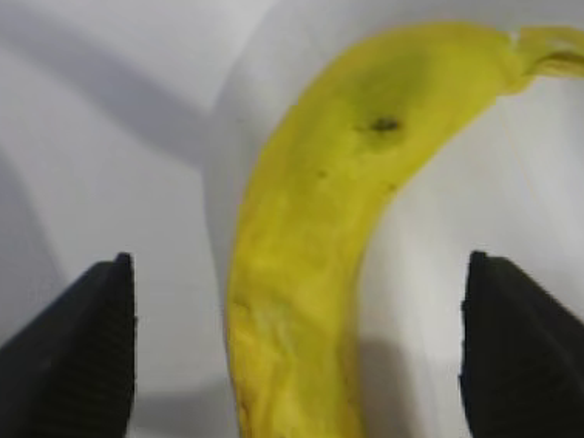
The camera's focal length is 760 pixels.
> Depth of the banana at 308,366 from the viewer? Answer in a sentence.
Along the camera's viewing axis, the banana at 308,366 is 21.1cm out.
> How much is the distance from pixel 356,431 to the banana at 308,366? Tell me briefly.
Straight-line distance, pixel 356,431 to the banana at 308,366: 2.9cm.
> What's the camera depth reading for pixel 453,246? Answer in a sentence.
The distance between the lens and pixel 453,246 is 23.1cm.
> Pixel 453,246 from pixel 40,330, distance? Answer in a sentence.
The Euclidean distance from pixel 453,246 to pixel 40,330 measures 15.7cm.
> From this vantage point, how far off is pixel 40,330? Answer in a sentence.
The distance between the lens and pixel 40,330 is 9.6cm.
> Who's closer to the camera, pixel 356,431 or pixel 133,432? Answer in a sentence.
In the comparison between pixel 356,431 and pixel 133,432, the closer to the camera is pixel 356,431.
